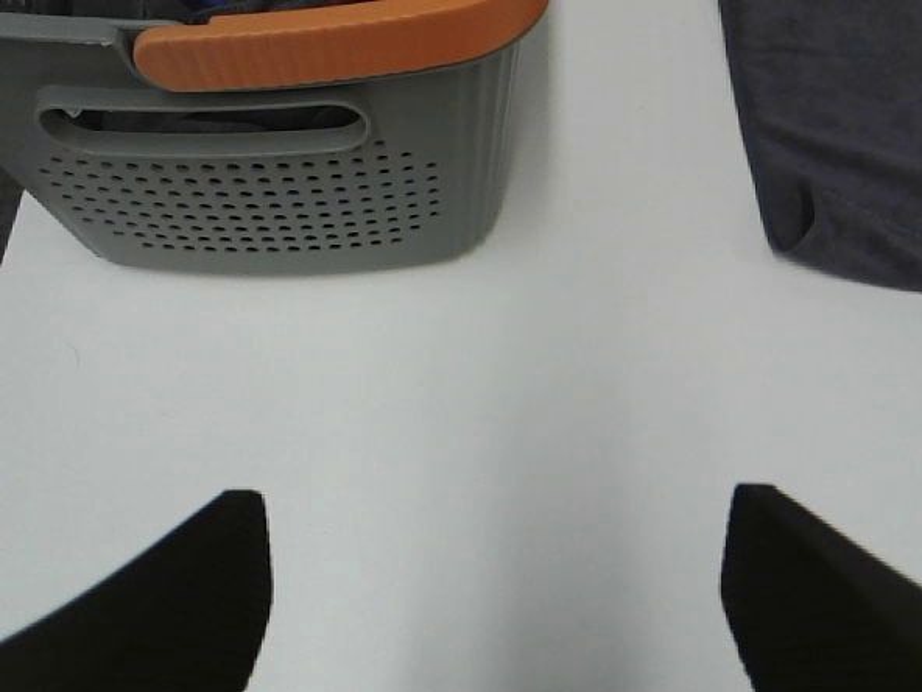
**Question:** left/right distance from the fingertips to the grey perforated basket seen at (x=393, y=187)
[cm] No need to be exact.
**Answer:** Left 4 cm

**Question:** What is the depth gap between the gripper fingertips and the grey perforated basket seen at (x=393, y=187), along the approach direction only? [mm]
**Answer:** 248 mm

